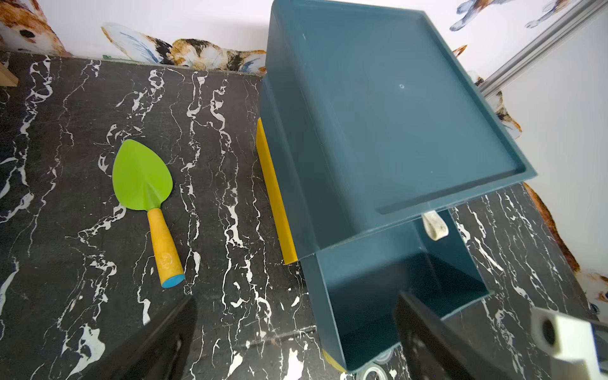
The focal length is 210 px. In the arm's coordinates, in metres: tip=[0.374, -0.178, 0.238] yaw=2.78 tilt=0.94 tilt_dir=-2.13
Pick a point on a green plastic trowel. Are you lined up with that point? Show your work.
Green plastic trowel: pixel (142, 181)
Spot straight below the gripper: (254, 297)
Gap right in the picture ≈ -0.172 m
Gap up in the picture ≈ 0.141 m
Picture right, in the arm's axes = (cos(yaw), sin(yaw)) = (cos(2.78), sin(2.78)) = (-0.935, 0.354)
Picture up, in the arm's axes = (-sin(yaw), cos(yaw)) = (-0.354, -0.935)
Move = gap right * picture right + gap up * picture up = -0.172 * (-0.935, 0.354) + 0.141 * (-0.354, -0.935) = (0.111, -0.193) m
Goal = tip + move = (0.374, -0.178) + (0.111, -0.193) = (0.485, -0.371) m
Length of the move = sqrt(0.111^2 + (-0.193)^2) = 0.223 m
Lined up (within 0.02 m)? 0.223 >= 0.02, so no
